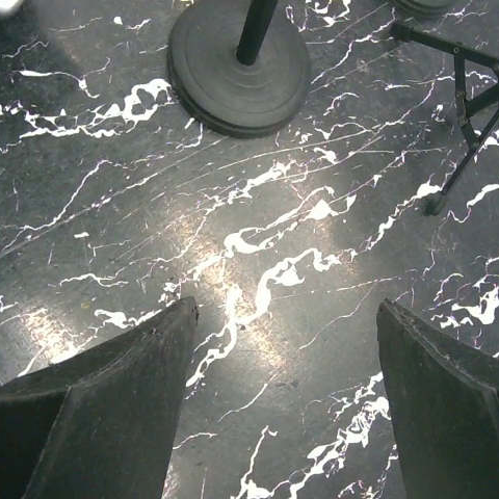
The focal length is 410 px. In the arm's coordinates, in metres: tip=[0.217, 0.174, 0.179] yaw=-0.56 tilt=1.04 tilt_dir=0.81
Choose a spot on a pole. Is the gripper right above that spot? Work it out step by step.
Pole: at (248, 57)
Spot straight below the gripper: (217, 309)
Gap right in the image ≈ 0.014 m
Gap up in the image ≈ 0.186 m
Image right, in the arm's axes = (cos(yaw), sin(yaw)) = (cos(-0.56), sin(-0.56)) = (0.847, -0.531)
Image up, in the arm's axes = (-sin(yaw), cos(yaw)) = (0.531, 0.847)
Move = gap right × image right + gap up × image up = 0.014 × (0.847, -0.531) + 0.186 × (0.531, 0.847) = (0.111, 0.150) m
New position = tip + move = (0.217, 0.174) + (0.111, 0.150) = (0.328, 0.324) m
Distance to move = √(0.111² + 0.150²) = 0.187 m
Lined up (within 0.02 m)? 0.187 ≥ 0.02, so no
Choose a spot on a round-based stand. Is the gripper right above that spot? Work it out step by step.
Round-based stand: at (243, 101)
Spot straight below the gripper: (217, 309)
Gap right in the image ≈ 0.013 m
Gap up in the image ≈ 0.157 m
Image right, in the arm's axes = (cos(yaw), sin(yaw)) = (cos(-0.56), sin(-0.56)) = (0.847, -0.531)
Image up, in the arm's axes = (-sin(yaw), cos(yaw)) = (0.531, 0.847)
Move = gap right × image right + gap up × image up = 0.013 × (0.847, -0.531) + 0.157 × (0.531, 0.847) = (0.094, 0.126) m
New position = tip + move = (0.217, 0.174) + (0.094, 0.126) = (0.311, 0.300) m
Distance to move = √(0.094² + 0.126²) = 0.157 m
Lined up (within 0.02 m)? 0.157 ≥ 0.02, so no
